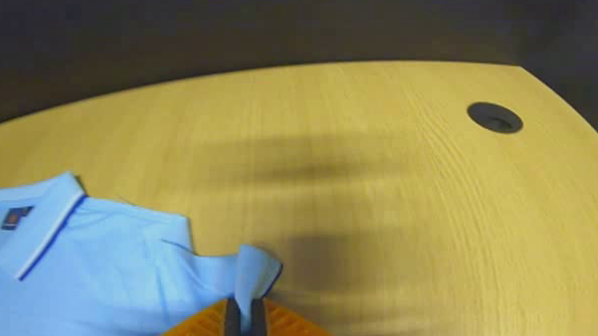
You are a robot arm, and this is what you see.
> What's the distance to pixel x=311, y=279 from the camera position? Use centimetres. Just the number.
18.8
> Compute the norm of the vector from the light blue polo shirt seen at x=42, y=290 to the wooden table seen at x=450, y=241. Use centimetres. Just the number.
30.9
> Say which is more distant from the camera: pixel x=2, y=96 or the wooden table seen at x=450, y=241.
pixel x=2, y=96
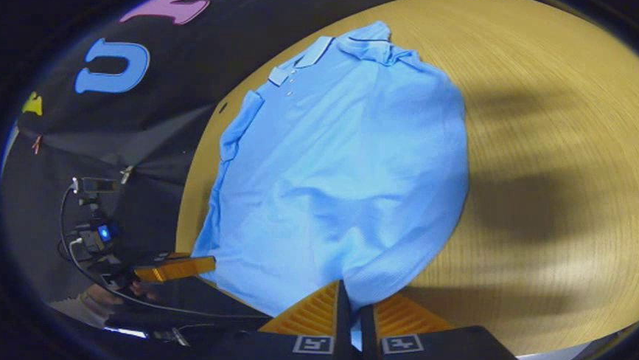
> What's the distance to pixel x=462, y=52 from the camera position? Use centimetres. Just the number.
17.1
> Compute the norm of the vector from pixel x=458, y=104 to the shirt seen at x=334, y=170. Use centimetres. Just the number.
12.5
> Say which is more distant from the camera: the shirt seen at x=334, y=170 or pixel x=501, y=201.
shirt seen at x=334, y=170
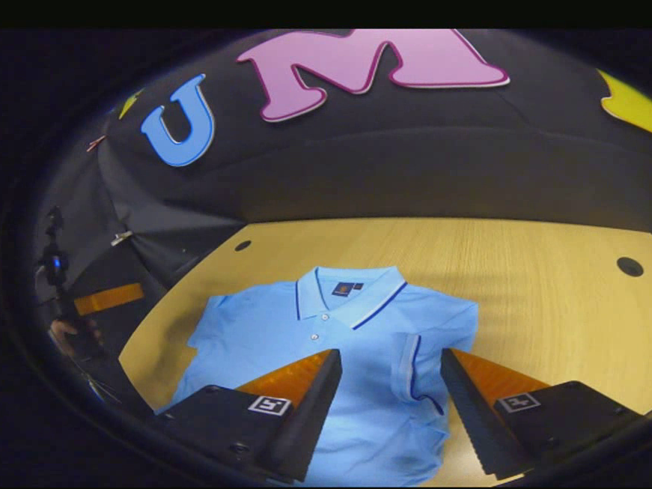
> What's the distance to the shirt seen at x=355, y=359 from the camera position? Use centimetres. Just the number.
25.5
> Compute the norm of the vector from the shirt seen at x=355, y=359 to pixel x=358, y=199. Use centimetres. Just the number.
37.0
> Say which is more distant from the camera: pixel x=461, y=84 or pixel x=358, y=199.
pixel x=358, y=199
